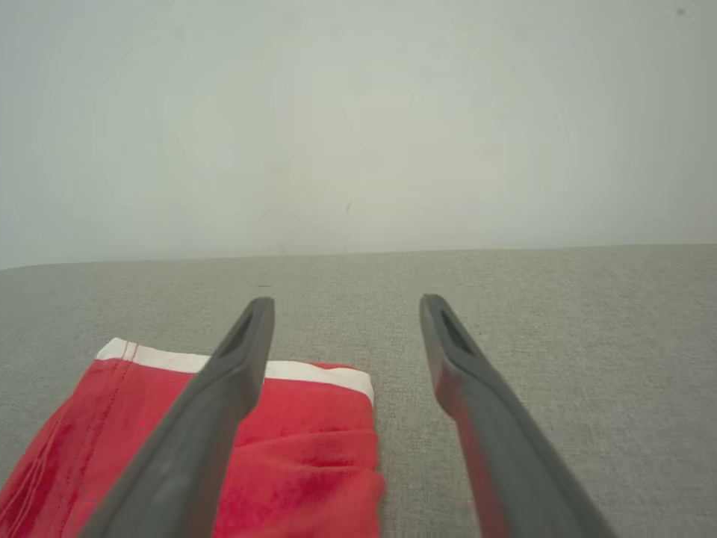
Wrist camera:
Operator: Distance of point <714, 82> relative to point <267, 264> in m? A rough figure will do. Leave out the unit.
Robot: 0.55
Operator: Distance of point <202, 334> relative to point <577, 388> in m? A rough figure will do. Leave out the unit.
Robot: 0.28
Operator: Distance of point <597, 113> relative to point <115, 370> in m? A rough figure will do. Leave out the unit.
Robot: 0.55
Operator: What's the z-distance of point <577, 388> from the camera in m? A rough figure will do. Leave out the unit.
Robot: 0.21
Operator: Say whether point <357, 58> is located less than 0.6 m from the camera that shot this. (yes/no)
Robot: Yes.
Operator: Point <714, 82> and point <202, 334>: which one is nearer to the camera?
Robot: point <202, 334>
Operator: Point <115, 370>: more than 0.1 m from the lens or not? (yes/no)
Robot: Yes.
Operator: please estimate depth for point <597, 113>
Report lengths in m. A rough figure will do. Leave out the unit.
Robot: 0.45
